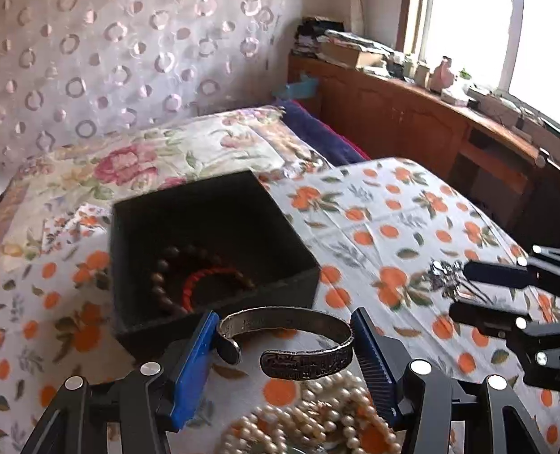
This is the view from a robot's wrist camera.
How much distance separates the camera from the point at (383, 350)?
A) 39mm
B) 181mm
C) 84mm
C)
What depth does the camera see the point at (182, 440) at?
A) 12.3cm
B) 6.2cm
A)
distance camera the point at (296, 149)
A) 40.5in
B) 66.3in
A)
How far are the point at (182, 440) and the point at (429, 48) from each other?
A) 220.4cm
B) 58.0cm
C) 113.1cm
A)
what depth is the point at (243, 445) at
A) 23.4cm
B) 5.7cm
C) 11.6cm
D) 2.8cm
C)
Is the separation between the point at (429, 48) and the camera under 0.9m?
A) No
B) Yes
A)
